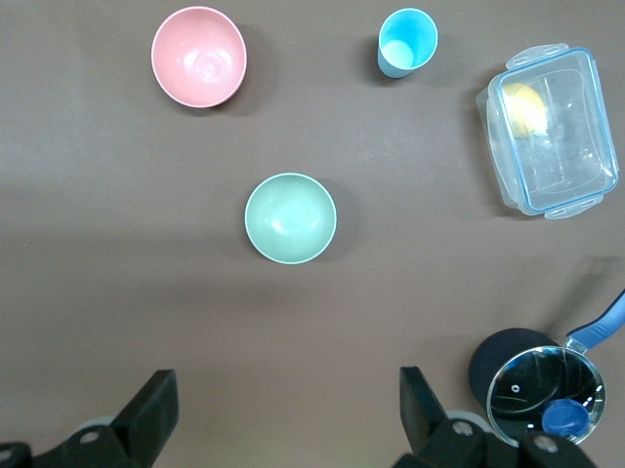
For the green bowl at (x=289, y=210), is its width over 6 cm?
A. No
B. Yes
B
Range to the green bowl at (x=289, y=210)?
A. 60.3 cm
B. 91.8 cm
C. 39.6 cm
A
